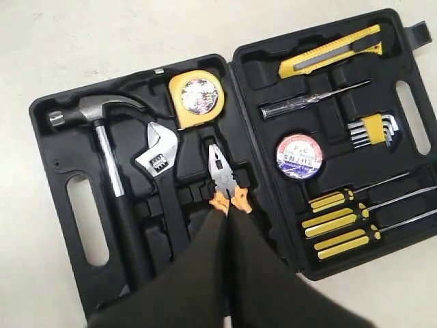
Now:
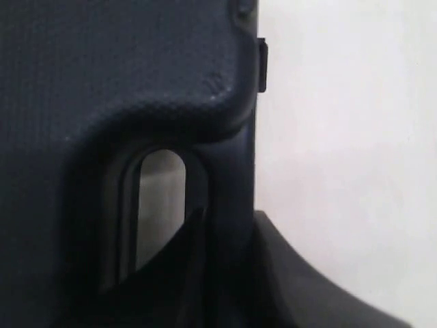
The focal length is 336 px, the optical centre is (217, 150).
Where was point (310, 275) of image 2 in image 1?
on the gripper
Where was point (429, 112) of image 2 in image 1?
out of view
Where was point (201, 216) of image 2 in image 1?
on the gripper
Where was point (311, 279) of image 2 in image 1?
on the gripper
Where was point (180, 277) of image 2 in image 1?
on the gripper
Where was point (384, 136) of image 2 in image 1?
[434, 82]
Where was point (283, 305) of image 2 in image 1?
on the gripper
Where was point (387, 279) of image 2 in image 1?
out of view
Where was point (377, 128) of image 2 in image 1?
[429, 79]
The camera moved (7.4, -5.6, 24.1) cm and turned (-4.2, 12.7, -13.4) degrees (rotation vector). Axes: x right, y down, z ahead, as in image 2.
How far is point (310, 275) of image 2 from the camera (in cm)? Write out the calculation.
Same point in image 1: it moves with the camera, so can't triangulate
Depth ≈ 7.6 cm
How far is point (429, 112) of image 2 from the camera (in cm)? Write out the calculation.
Same point in image 1: out of view, so can't triangulate
Depth ≈ 26.2 cm
